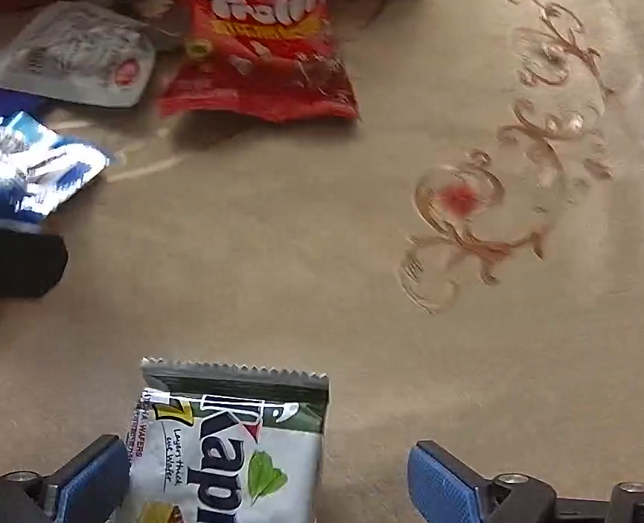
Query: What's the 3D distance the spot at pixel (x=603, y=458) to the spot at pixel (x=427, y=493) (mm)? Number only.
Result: 90
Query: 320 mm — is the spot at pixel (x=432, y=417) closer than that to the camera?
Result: yes
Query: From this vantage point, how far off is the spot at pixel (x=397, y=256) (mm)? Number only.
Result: 190
